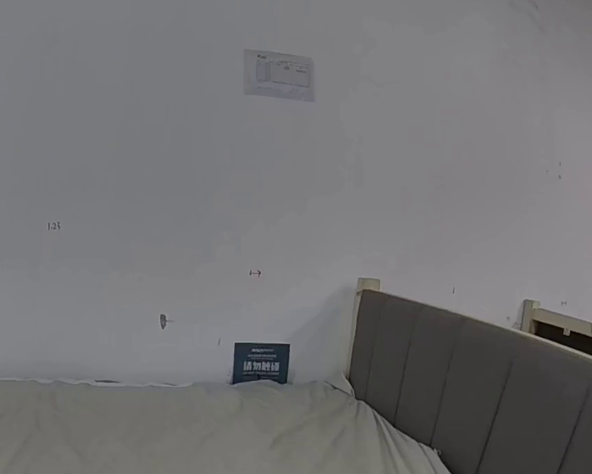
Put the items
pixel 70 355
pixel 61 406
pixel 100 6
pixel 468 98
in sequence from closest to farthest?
pixel 61 406 < pixel 70 355 < pixel 100 6 < pixel 468 98

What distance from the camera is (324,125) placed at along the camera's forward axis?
1278 millimetres

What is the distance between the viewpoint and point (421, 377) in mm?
793

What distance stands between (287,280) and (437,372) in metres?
0.586

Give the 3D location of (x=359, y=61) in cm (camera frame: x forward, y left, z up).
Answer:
(133.0, -24.5, 61.6)

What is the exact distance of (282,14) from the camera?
49.44 inches

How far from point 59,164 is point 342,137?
2.890 feet

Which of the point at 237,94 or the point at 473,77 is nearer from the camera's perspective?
the point at 237,94

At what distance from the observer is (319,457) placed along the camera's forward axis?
2.189ft

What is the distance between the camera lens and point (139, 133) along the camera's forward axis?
1.101m

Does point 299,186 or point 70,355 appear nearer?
point 70,355

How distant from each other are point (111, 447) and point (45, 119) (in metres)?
0.971

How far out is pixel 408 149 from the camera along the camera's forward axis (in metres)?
1.370

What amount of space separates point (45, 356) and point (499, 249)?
168.9 cm

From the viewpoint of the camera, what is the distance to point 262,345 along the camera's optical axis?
118.8 cm

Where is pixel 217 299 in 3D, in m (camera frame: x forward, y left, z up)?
(1.152, 0.233, -0.185)

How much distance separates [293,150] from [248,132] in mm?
150

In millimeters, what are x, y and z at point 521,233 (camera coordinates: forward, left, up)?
(1525, -946, 74)

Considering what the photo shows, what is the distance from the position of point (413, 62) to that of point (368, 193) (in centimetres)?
56.6

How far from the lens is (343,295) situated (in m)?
1.276

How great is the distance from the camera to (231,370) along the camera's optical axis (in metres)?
1.154

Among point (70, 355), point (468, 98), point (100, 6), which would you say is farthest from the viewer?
point (468, 98)

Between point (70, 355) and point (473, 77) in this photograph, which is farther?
point (473, 77)
